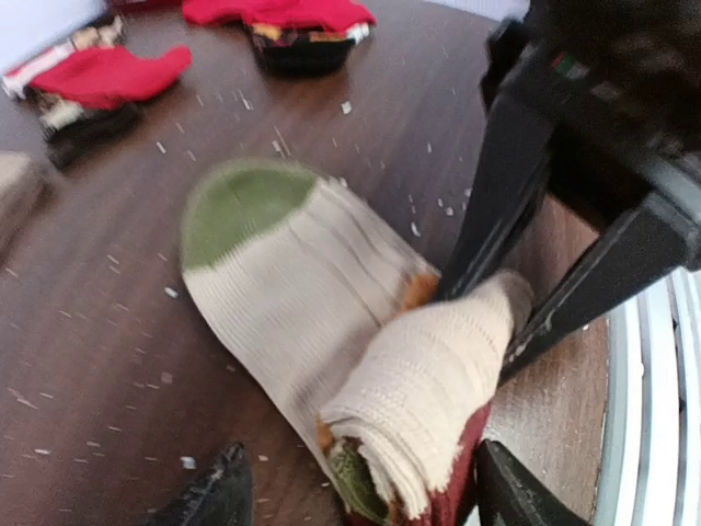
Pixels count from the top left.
The white scrap at pixel (188, 462) — how far ahead of the fingertips along the approach axis?
0.8 cm

State the lateral offset of the white scrap at pixel (188, 462) with respect to the gripper tips.
left 6.2 cm

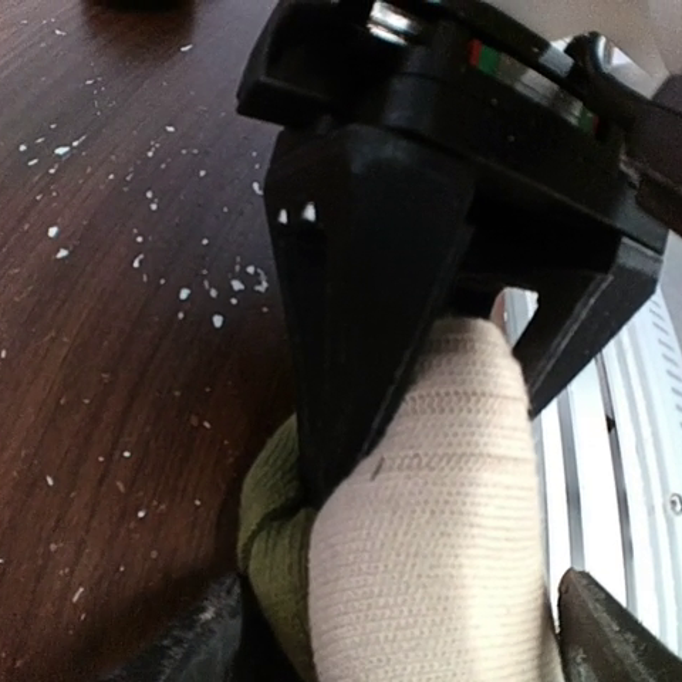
State the lateral offset of the cream sock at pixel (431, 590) with respect to the gripper tips.
right 0.4 cm

